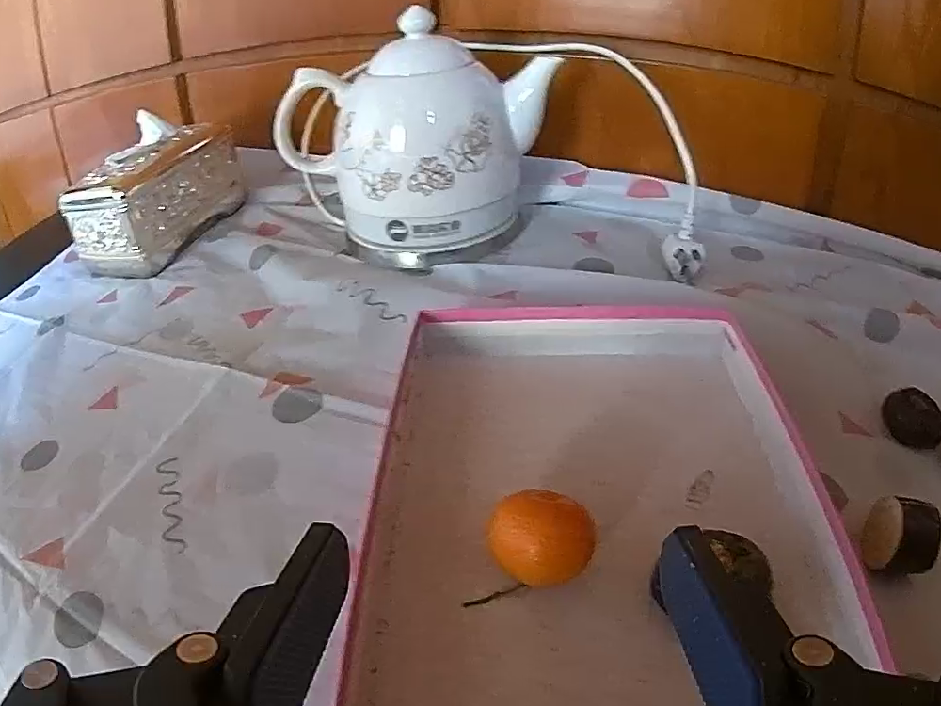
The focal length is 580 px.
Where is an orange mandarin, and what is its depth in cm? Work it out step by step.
Pixel: (541, 537)
Edge pixels: (512, 494), (535, 589)
Size in the image = √((535 - 512)² + (589 - 494)²) = 98 px
Physical size ≈ 3.6 cm
Distance from the camera = focal length × physical size / size in the image = 580 × 3.6 / 98 = 21.3 cm
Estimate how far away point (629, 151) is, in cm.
50.4
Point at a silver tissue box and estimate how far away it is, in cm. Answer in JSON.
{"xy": [155, 199], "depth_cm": 43.9}
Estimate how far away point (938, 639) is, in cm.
18.1
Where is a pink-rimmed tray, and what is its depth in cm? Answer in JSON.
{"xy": [405, 401], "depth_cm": 28.2}
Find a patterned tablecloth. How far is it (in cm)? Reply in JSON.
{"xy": [132, 420], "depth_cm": 30.2}
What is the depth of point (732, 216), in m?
0.470
